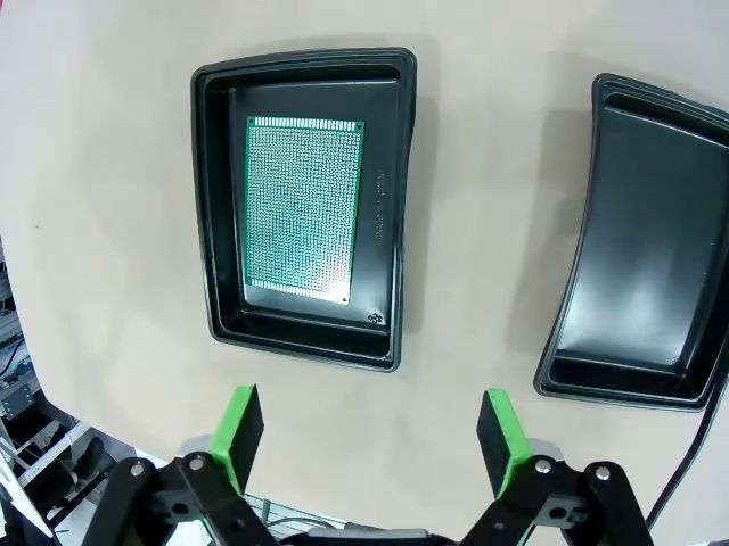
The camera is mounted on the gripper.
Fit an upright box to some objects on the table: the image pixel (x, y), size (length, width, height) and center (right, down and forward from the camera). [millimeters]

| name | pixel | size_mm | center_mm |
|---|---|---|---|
| black plastic tray | [375, 87] | [190, 139, 32] | [-39, -38, 248] |

